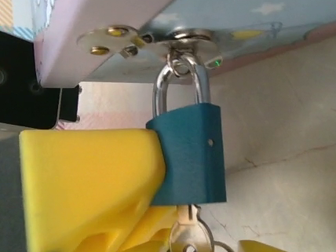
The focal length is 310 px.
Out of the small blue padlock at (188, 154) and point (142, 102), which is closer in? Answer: small blue padlock at (188, 154)
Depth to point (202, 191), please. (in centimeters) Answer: 7.4
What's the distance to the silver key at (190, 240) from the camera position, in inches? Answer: 3.2
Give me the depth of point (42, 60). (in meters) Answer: 0.117
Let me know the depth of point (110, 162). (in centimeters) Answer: 7.5
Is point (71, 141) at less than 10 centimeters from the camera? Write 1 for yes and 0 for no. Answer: 1
